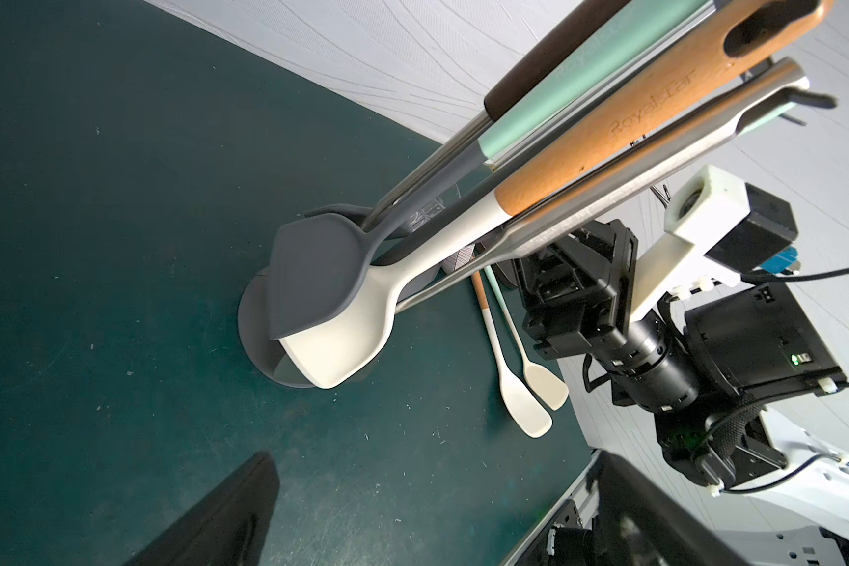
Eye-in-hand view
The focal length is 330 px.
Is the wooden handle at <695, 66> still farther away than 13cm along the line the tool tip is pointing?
no

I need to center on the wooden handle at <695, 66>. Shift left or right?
right

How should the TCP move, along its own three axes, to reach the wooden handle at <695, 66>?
right by 9.3cm / up by 10.0cm / forward by 7.6cm

